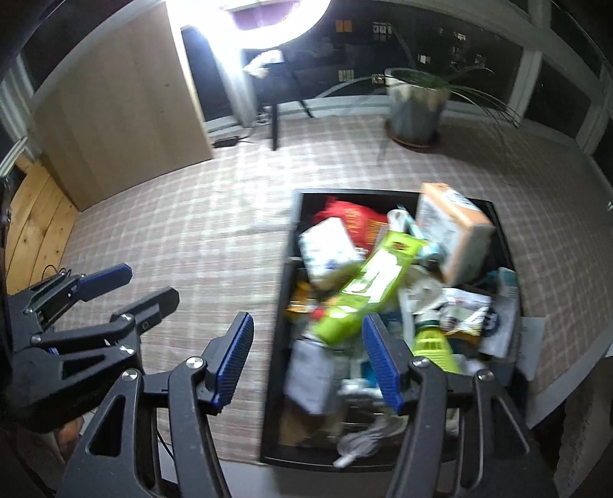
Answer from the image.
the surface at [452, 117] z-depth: 499 millimetres
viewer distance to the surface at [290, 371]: 234 millimetres
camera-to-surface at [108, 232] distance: 430 millimetres
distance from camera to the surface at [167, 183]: 470 millimetres
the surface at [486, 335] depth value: 185 millimetres
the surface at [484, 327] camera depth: 190 millimetres
